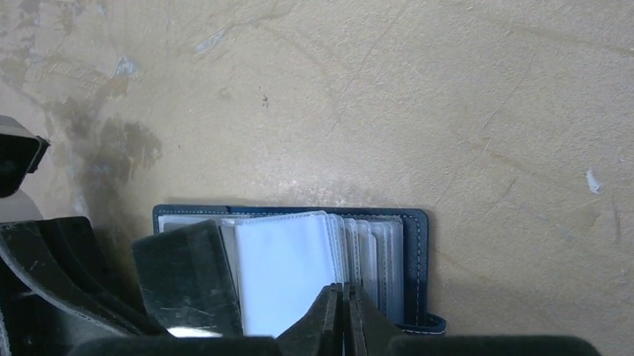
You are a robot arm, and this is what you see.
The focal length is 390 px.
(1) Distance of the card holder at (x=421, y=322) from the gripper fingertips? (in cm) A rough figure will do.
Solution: Approx. 4 centimetres.
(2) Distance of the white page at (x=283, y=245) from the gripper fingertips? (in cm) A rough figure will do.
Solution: Approx. 4 centimetres.
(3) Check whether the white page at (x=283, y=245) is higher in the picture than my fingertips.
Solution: Yes.
